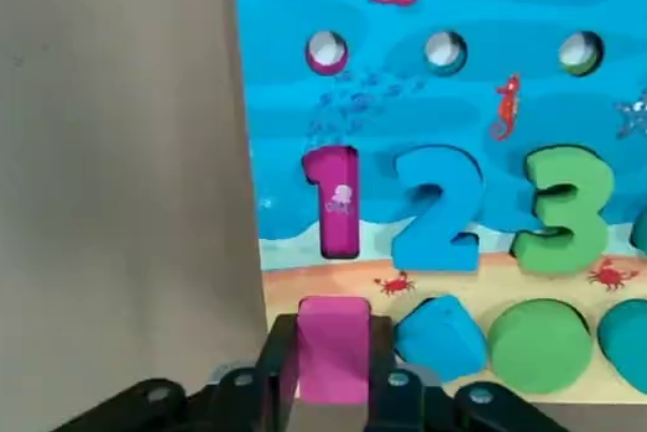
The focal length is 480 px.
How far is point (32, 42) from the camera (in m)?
0.139
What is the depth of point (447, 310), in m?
0.152
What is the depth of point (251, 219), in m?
0.157
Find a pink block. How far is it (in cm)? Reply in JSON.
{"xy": [334, 348], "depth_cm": 14.6}
